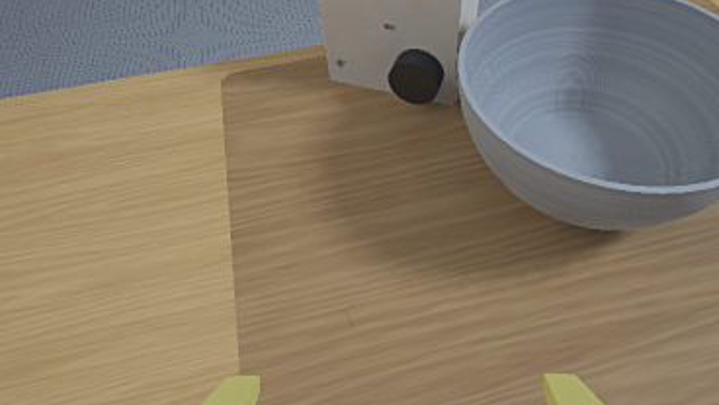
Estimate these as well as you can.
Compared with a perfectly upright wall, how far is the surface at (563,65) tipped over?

approximately 31 deg

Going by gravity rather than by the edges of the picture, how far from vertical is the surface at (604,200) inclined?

approximately 7 deg

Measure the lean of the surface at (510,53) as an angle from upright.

approximately 22 deg

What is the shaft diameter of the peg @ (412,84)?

approximately 3.6 centimeters

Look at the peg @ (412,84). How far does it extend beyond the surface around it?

approximately 1.6 centimeters

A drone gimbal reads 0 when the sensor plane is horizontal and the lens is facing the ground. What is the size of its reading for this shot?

approximately 37 deg

